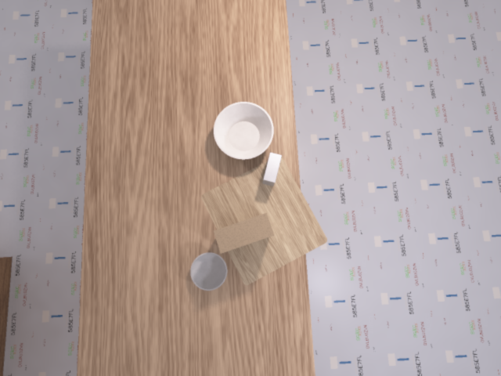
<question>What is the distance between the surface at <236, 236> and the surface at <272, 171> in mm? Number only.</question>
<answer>196</answer>
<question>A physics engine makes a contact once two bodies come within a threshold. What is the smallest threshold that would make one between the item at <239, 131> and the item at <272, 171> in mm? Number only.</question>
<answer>14</answer>
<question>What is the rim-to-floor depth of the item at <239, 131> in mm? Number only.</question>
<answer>47</answer>
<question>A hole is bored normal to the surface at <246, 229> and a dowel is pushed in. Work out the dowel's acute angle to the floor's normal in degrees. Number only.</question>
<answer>0</answer>
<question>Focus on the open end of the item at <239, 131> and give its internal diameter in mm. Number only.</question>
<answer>150</answer>
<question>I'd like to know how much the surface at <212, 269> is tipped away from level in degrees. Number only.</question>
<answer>0</answer>
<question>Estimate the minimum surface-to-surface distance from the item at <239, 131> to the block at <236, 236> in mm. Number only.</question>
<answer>149</answer>
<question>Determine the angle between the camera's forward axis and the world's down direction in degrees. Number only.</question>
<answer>9</answer>
